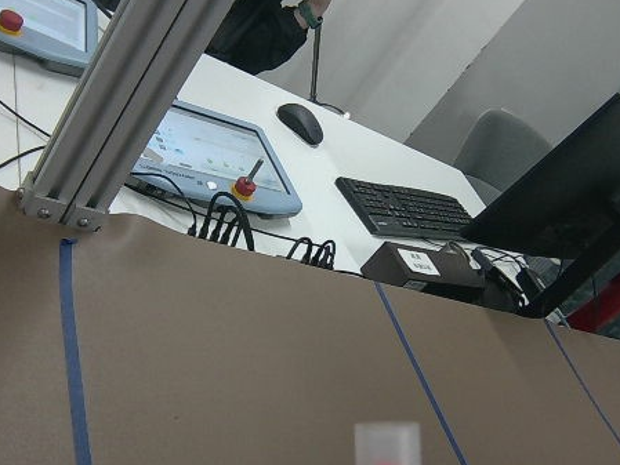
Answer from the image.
Pixel [485, 413] is less than 30cm from camera, true?
no
Depth check: is pixel [113, 91] in front of pixel [326, 146] from the camera's point of view?
yes
What is the distance between the camera and pixel [200, 242] (centimeters)? Digits only.
66.1
Give me the range from the camera to pixel [456, 226]. (Unit: centimeters) Digits only.
139.6
Kindly provide the distance between pixel [456, 226] and pixel [485, 413]. (Unit: centimeters) Digits only.
69.4
how far is pixel [33, 438] from pixel [113, 91] in real life
(Unit: centimeters) Digits only.
24.9
Depth to pixel [218, 20], please. (Unit: centimeters) Digits only.
47.4
